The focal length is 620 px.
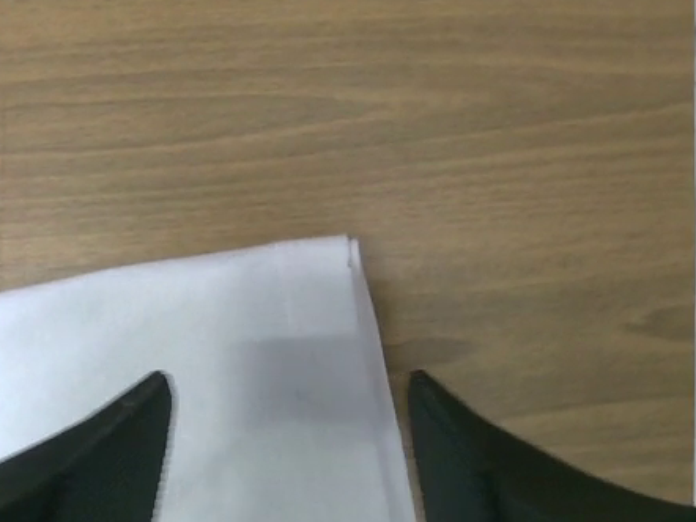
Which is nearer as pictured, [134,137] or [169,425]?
[169,425]

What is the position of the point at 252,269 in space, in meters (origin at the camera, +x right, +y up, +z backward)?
(-0.029, -0.003, -0.185)

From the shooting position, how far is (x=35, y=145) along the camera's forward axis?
18.1 cm

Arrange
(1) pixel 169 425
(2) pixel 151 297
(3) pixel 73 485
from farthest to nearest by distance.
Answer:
1. (2) pixel 151 297
2. (1) pixel 169 425
3. (3) pixel 73 485

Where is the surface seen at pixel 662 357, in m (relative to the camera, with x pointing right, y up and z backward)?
(0.098, -0.030, -0.196)

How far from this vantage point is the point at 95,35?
183mm

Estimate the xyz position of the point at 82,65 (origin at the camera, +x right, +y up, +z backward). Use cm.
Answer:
(-7.9, 5.8, -18.3)

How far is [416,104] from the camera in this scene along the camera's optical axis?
191 mm

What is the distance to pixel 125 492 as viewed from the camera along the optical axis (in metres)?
0.109

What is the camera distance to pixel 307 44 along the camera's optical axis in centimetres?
18.8

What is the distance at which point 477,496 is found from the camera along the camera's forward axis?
8.9 cm

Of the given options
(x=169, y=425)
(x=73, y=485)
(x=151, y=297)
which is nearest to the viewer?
(x=73, y=485)

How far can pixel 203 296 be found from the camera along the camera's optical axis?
184mm

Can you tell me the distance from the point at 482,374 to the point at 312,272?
2.42 inches

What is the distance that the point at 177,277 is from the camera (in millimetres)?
183

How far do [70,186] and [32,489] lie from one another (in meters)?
0.125

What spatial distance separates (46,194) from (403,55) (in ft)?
0.377

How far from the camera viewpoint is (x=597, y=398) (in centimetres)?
19.5

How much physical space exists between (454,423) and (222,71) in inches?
5.06

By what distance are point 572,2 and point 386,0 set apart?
5.6 cm

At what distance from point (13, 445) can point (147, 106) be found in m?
0.111

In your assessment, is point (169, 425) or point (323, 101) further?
point (323, 101)

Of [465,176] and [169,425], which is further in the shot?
[465,176]
